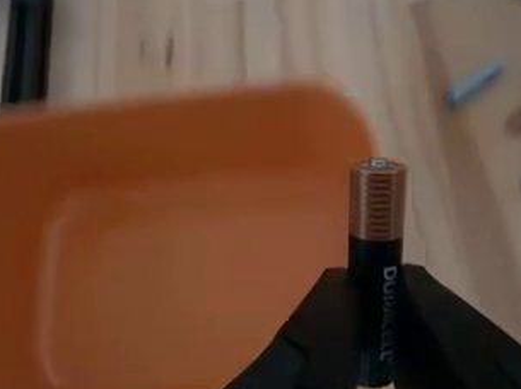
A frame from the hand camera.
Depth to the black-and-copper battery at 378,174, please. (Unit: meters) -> 0.095 m
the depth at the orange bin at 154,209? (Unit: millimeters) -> 324 mm
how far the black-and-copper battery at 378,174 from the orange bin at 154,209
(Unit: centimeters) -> 25.3 cm
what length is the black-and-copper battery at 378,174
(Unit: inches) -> 1.6 in
